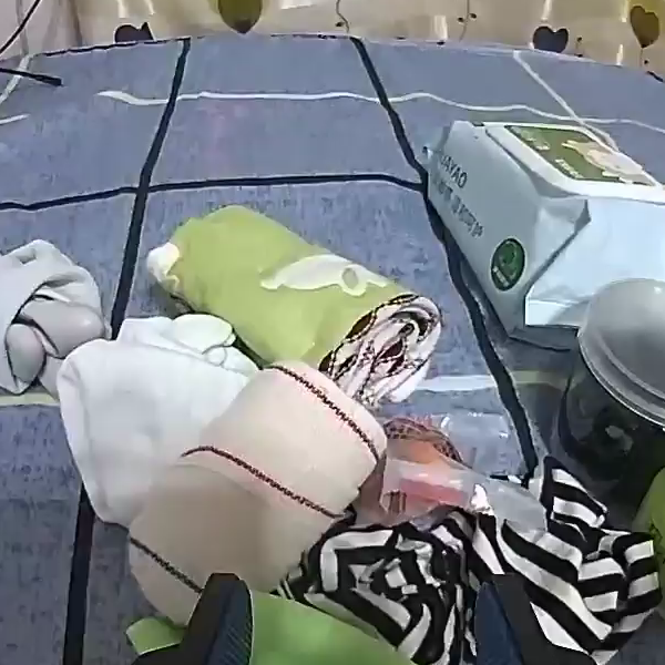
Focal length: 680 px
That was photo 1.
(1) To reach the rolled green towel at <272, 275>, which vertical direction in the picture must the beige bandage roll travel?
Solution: up
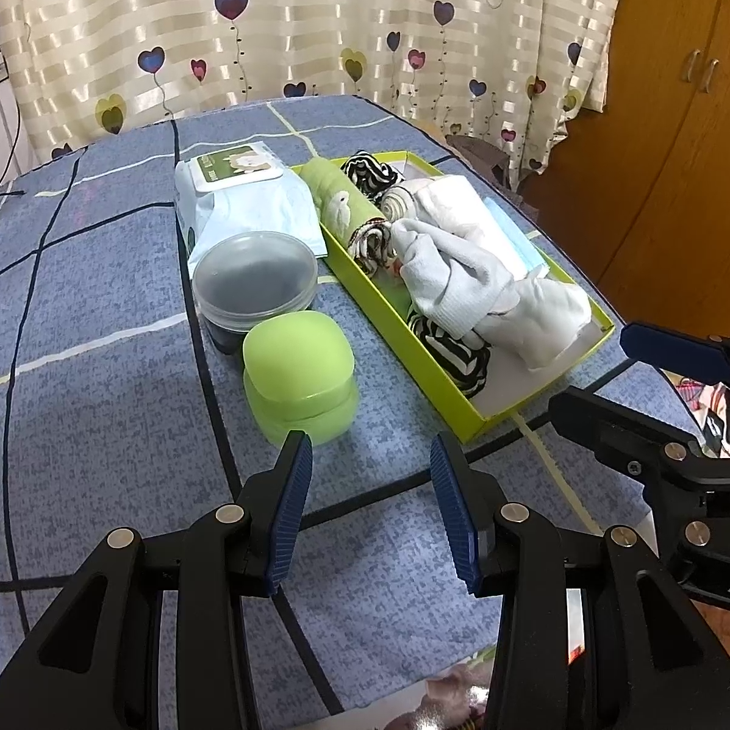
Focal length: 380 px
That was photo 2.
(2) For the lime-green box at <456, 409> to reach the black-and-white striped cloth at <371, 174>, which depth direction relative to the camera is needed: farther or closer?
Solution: farther
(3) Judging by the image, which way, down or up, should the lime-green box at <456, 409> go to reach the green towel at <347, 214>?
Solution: up
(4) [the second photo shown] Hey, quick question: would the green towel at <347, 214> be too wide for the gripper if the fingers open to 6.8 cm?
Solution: no
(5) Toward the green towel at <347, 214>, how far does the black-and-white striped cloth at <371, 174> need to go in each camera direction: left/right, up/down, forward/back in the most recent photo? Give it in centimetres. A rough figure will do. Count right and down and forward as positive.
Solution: (-2, +5, -5)
